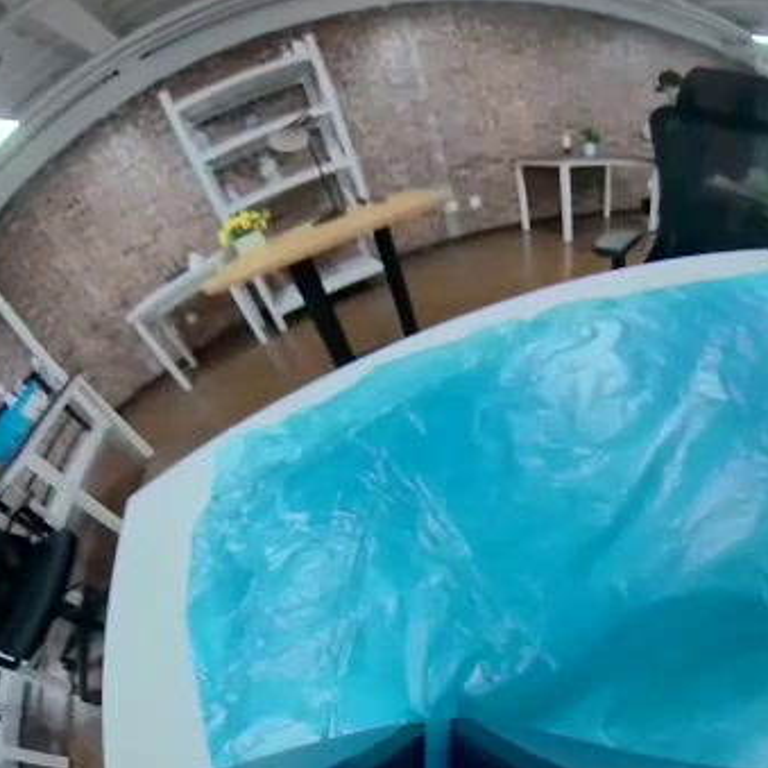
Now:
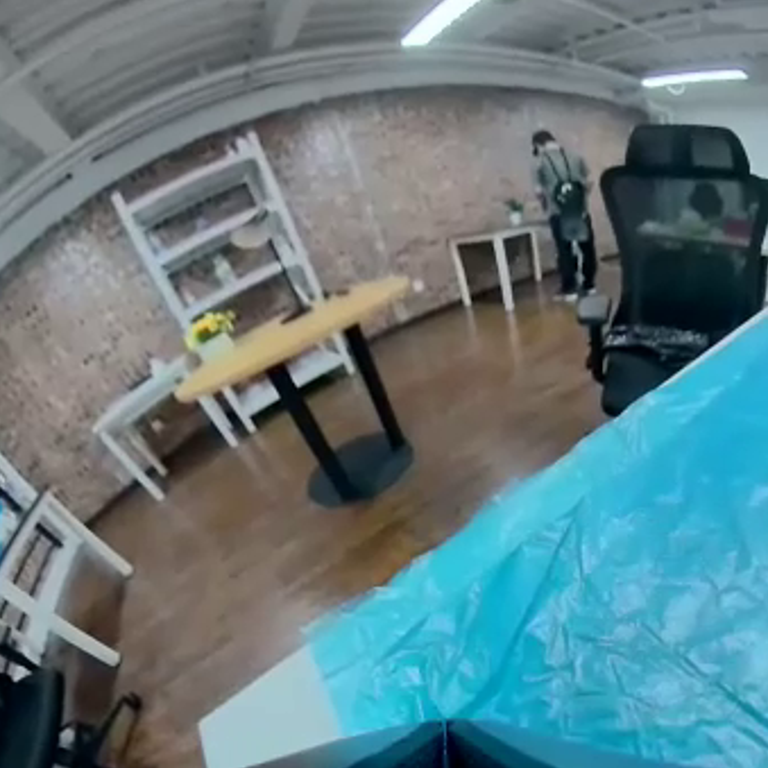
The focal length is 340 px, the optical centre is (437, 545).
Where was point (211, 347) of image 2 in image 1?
[243, 244]
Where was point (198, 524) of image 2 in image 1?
[219, 414]
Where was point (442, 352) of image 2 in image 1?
[489, 272]
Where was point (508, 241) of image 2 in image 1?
[577, 170]
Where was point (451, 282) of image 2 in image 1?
[512, 203]
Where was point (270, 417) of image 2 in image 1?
[300, 319]
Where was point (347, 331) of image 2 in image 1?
[377, 236]
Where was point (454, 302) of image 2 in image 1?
[511, 224]
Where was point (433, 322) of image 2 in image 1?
[486, 242]
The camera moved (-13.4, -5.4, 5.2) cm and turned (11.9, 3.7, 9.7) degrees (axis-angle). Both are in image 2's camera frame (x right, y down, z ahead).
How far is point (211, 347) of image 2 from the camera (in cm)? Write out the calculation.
Match in image 1: (243, 244)
Lens distortion: too large to triangulate
Estimated depth ~ 118.0 cm
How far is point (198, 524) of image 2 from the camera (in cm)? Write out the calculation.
Match in image 1: (219, 414)
Lens distortion: too large to triangulate
Estimated depth ~ 182.9 cm
